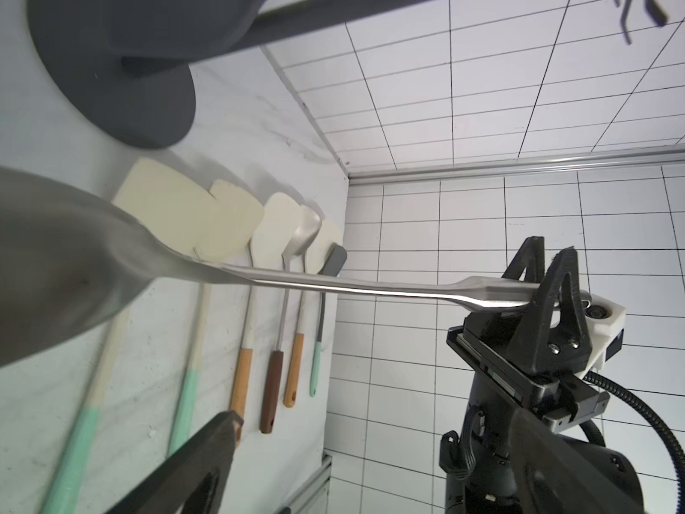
Q: How far into the scene is the spot at 19,37, counting from the camera? No need to be exact.
A: It's roughly 22 centimeters from the lens.
Q: Depth comparison between the spot at 183,487 and the spot at 526,171: which is farther?
A: The spot at 526,171 is the farther one.
Q: How far into the scene is the spot at 594,57, counting from the camera? No need to be exact.
A: The camera is 44 centimeters from the spot at 594,57.
Q: How far is the spot at 526,171 to the spot at 634,285? No need to be exact.
A: I'd say 32 centimeters.
Q: What distance separates the spot at 615,295 from the camera? No need to be exact.
A: 57 centimeters.
Q: Tell me how far into the scene the spot at 634,285 sits, measured from the camera. No need to be exact.
A: Roughly 56 centimeters.
